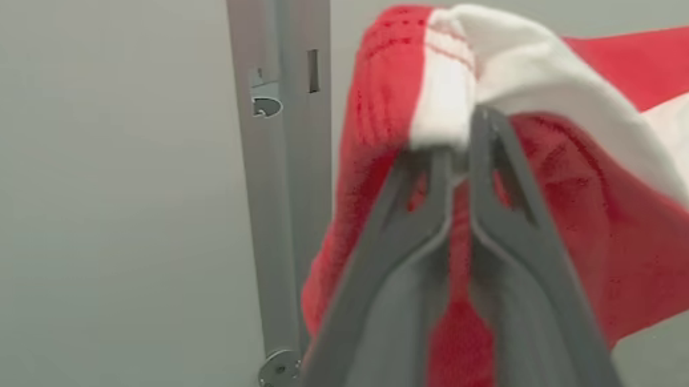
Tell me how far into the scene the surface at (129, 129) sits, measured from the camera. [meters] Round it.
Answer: roughly 0.42 metres
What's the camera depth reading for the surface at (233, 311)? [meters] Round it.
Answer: roughly 0.54 metres
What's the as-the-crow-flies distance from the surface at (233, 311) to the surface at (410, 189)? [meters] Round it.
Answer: roughly 0.47 metres
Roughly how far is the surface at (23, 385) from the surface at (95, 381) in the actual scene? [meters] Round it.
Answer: roughly 0.05 metres
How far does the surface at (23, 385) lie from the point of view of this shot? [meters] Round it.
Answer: roughly 0.49 metres
